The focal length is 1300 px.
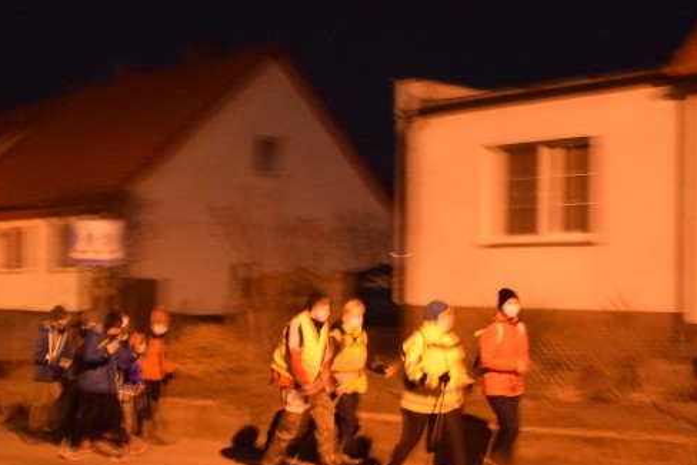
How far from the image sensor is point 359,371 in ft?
38.9

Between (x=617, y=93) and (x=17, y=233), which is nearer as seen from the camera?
(x=617, y=93)

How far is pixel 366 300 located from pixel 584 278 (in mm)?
8032

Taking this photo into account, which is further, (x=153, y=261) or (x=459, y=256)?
(x=153, y=261)

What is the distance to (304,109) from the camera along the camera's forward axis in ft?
102

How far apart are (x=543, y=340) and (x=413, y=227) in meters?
3.68

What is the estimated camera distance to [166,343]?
18423mm

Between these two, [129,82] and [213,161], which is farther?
[129,82]

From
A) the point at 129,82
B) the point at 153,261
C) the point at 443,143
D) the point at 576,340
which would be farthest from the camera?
the point at 129,82

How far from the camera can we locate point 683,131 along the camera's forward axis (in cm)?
1527

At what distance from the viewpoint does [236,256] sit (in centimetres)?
2805

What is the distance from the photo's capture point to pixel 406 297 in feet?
60.3

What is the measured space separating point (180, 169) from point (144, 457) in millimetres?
15079

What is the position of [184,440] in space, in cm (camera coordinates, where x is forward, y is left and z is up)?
(1530, 194, -246)

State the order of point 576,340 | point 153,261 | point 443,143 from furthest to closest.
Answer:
point 153,261 → point 443,143 → point 576,340

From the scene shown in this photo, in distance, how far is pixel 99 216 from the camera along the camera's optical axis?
88.5 feet

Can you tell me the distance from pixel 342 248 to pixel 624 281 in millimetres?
9581

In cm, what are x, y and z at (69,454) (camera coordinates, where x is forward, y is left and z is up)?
(1405, 303, -241)

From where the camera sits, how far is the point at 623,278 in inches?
621

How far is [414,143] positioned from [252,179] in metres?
12.3

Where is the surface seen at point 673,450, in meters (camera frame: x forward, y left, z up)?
(10.84, -2.75, -1.84)

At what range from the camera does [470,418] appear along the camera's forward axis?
41.8ft

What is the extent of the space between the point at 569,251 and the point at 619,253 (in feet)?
2.40
